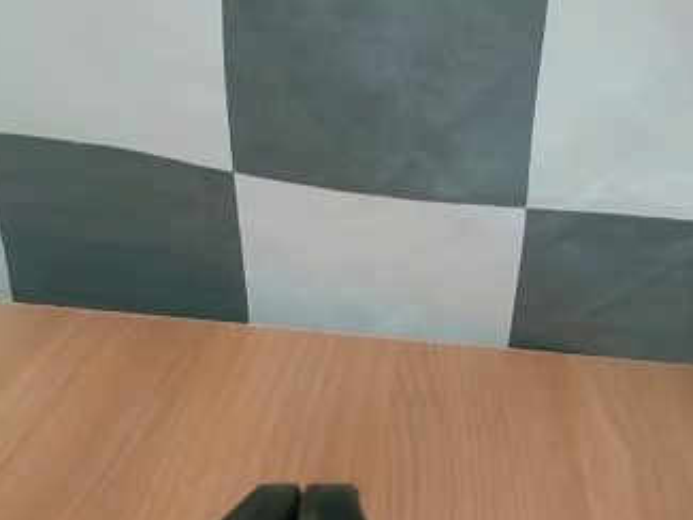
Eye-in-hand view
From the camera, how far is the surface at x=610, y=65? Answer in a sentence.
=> The picture puts the surface at x=610, y=65 at a depth of 39.8 centimetres.
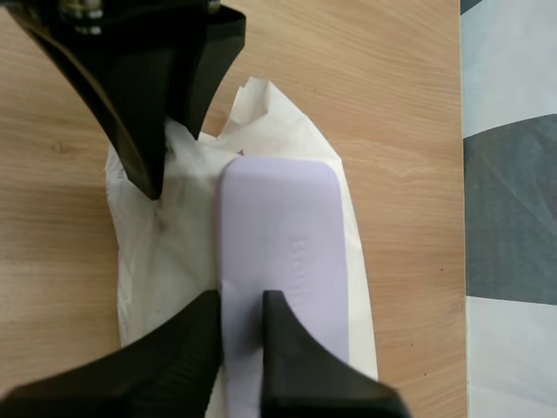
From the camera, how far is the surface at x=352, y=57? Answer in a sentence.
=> The picture puts the surface at x=352, y=57 at a depth of 26.0 centimetres.
